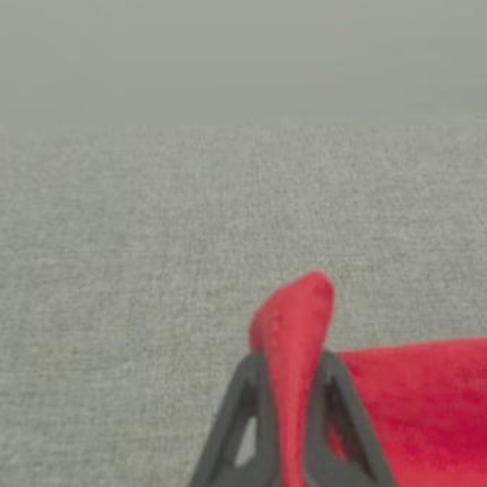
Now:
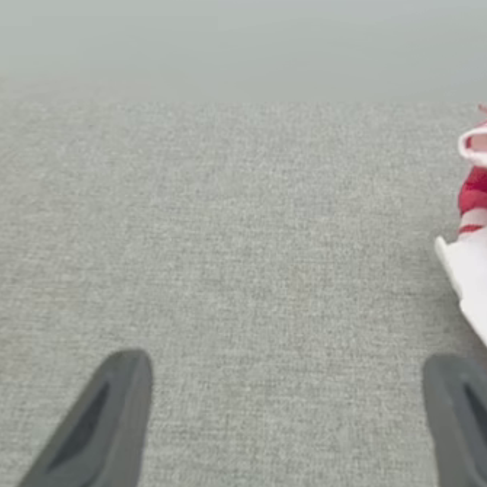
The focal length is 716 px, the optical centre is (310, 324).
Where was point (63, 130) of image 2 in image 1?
out of view
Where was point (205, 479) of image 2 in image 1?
out of view
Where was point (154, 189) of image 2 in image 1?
[5, 353]
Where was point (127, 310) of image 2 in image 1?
out of view
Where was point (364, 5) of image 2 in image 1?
out of view
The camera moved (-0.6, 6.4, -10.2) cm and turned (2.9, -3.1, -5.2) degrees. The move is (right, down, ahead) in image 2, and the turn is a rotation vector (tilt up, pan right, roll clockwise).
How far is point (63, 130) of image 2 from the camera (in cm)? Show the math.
Same point in image 1: out of view, so can't triangulate
Estimated depth ≈ 33.5 cm
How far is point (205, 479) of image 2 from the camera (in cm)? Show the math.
Same point in image 1: out of view, so can't triangulate
Estimated depth ≈ 17.8 cm
